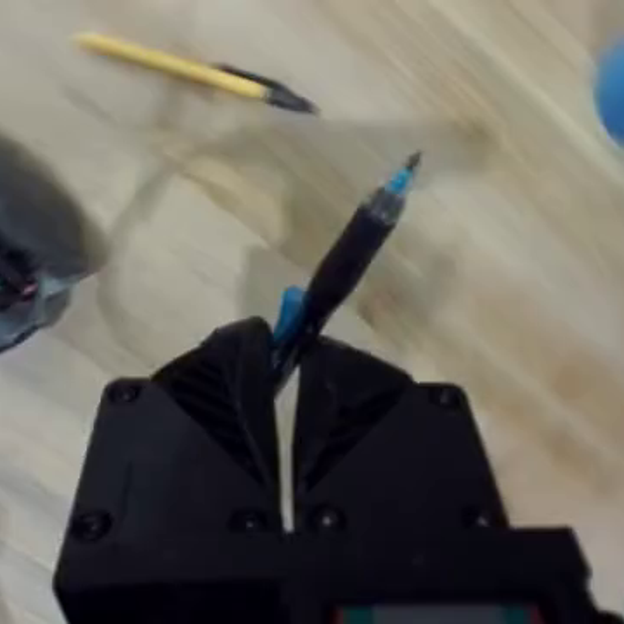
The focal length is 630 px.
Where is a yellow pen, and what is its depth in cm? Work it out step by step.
Pixel: (222, 77)
Opposite edges: (82, 34), (312, 104)
Size in the image = √((312 − 82)² + (104 − 34)²) = 240 px
Physical size ≈ 14.3 cm
Depth = focal length × physical size / size in the image = 630 × 14.3 / 240 = 37.5 cm
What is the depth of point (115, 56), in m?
0.379
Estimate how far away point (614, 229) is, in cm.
44.1
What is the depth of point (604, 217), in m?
0.439
